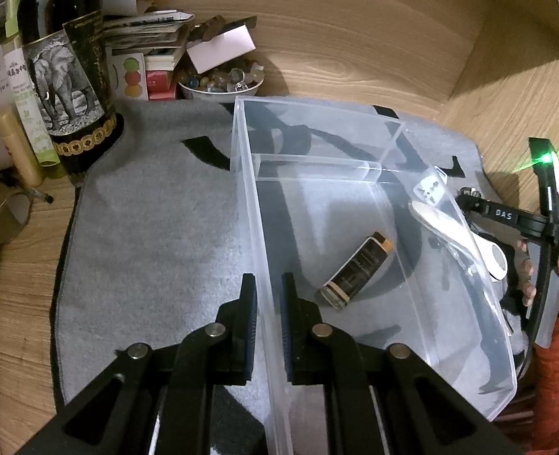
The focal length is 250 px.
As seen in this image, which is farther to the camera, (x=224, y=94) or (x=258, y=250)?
(x=224, y=94)

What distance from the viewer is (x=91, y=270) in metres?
0.150

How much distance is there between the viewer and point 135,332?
13.7cm

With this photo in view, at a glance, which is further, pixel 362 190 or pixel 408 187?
pixel 362 190

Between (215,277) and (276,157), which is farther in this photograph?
(276,157)

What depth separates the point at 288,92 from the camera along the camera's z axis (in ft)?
1.181

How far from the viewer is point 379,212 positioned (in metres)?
0.240

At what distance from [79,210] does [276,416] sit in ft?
0.670

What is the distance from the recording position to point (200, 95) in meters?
0.239

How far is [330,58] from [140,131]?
295 millimetres

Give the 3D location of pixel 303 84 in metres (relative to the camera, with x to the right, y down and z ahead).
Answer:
(0.040, -0.226, 0.354)

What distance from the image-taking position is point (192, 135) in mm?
238

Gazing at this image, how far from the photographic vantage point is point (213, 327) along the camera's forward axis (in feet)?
0.253

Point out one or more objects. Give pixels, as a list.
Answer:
- clear bin [351, 166]

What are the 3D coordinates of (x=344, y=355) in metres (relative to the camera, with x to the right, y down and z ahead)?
(0.019, 0.038, 0.066)

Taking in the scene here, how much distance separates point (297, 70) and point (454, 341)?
1.313 feet

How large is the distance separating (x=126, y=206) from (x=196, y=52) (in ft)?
0.594

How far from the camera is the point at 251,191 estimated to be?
12.9cm
